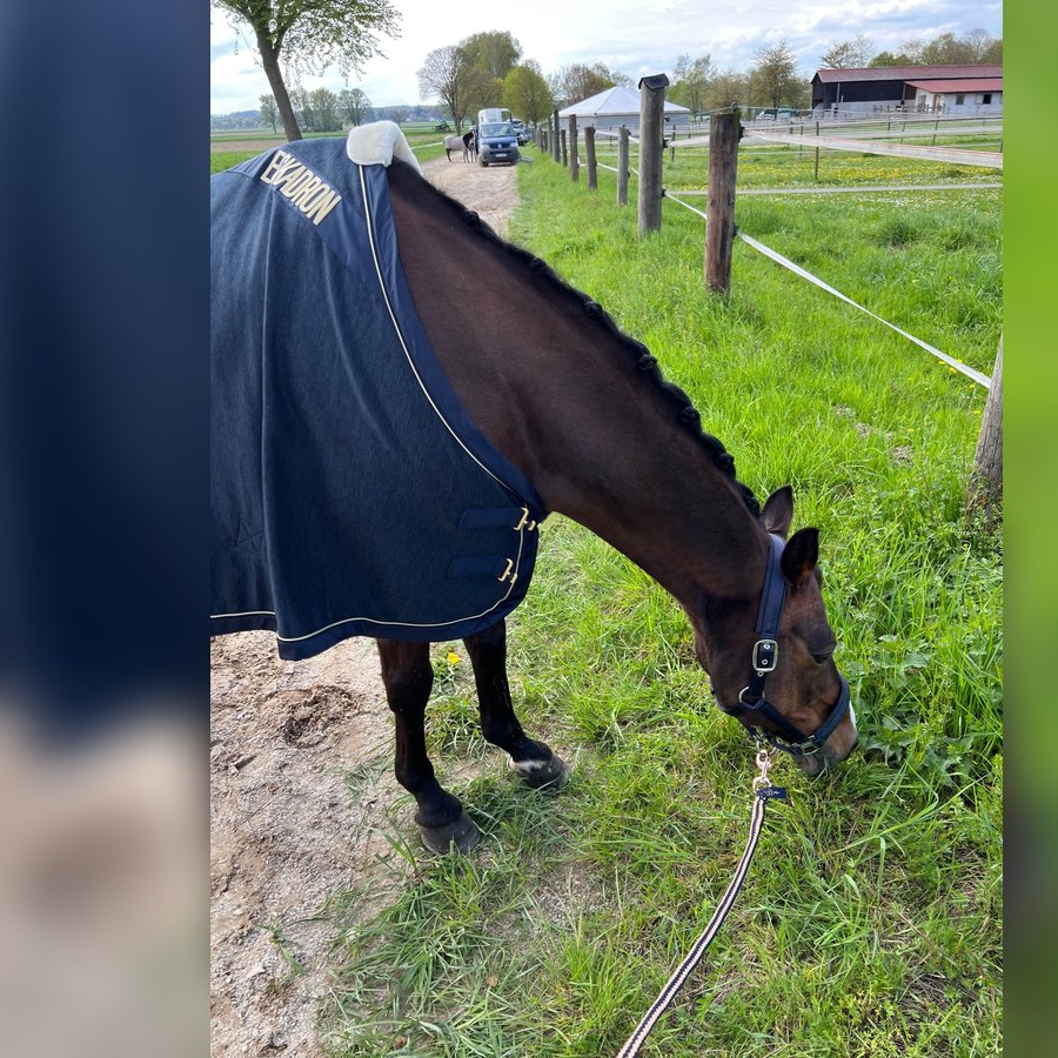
Operator: please estimate depth for the navy horse blanket
Tell me briefly.
Robot: 1.67m.
